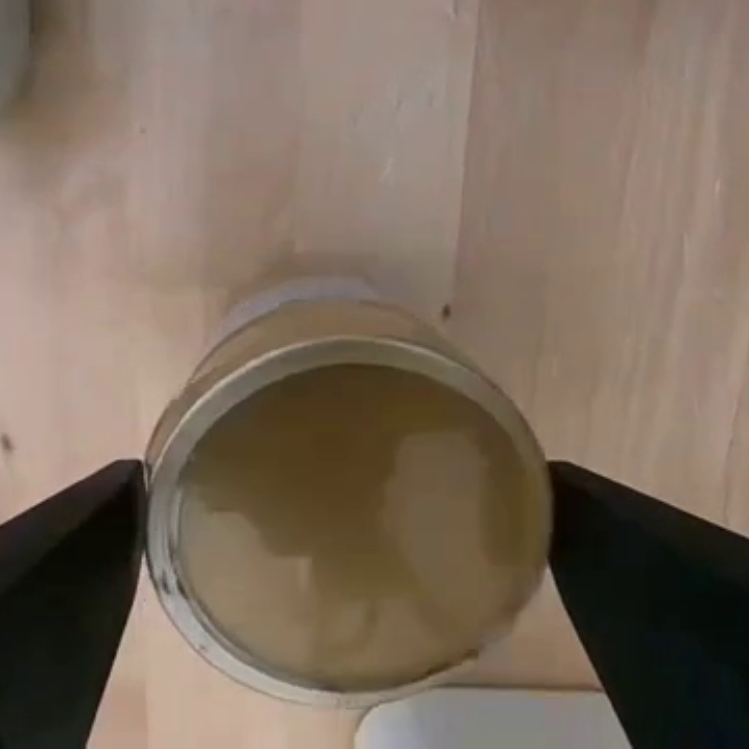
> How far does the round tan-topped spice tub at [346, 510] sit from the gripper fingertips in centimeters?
About 1.5 centimeters.
